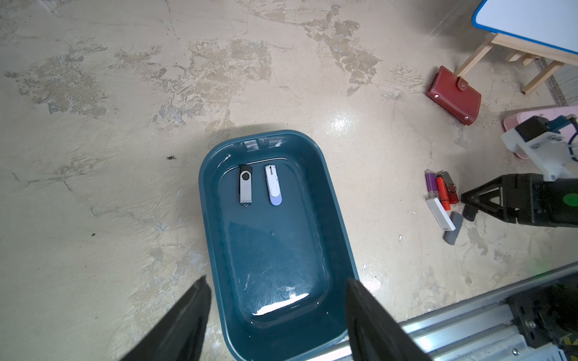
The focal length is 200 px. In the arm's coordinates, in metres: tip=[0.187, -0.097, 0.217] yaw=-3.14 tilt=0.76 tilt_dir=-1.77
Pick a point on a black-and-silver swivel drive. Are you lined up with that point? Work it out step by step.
Black-and-silver swivel drive: pixel (245, 187)
Where the gripper would land if lowered straight down: (254, 254)
Gap right in the image ≈ -0.017 m
Gap up in the image ≈ 0.088 m
Image right, in the arm's axes = (cos(yaw), sin(yaw)) = (cos(-3.14), sin(-3.14)) = (-1.000, -0.002)
Image up, in the arm's axes = (-sin(yaw), cos(yaw)) = (0.002, -1.000)
Move = gap right × image right + gap up × image up = -0.017 × (-1.000, -0.002) + 0.088 × (0.002, -1.000) = (0.017, -0.088) m
New position = tip + move = (0.187, -0.097) + (0.017, -0.088) = (0.204, -0.185) m
Length of the move = √(0.017² + (-0.088)²) = 0.090 m
Lined up (within 0.02 m)? 0.090 ≥ 0.02, so no
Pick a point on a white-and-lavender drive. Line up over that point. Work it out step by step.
White-and-lavender drive: pixel (273, 185)
Where the gripper would land if lowered straight down: (254, 254)
Gap right in the image ≈ 0.024 m
Gap up in the image ≈ 0.093 m
Image right, in the arm's axes = (cos(yaw), sin(yaw)) = (cos(-3.14), sin(-3.14)) = (-1.000, -0.002)
Image up, in the arm's axes = (-sin(yaw), cos(yaw)) = (0.002, -1.000)
Move = gap right × image right + gap up × image up = 0.024 × (-1.000, -0.002) + 0.093 × (0.002, -1.000) = (-0.024, -0.093) m
New position = tip + move = (0.187, -0.097) + (-0.024, -0.093) = (0.163, -0.190) m
Length of the move = √((-0.024)² + (-0.093)²) = 0.096 m
Lined up before moving (within 0.02 m)? 0.096 ≥ 0.02, so no
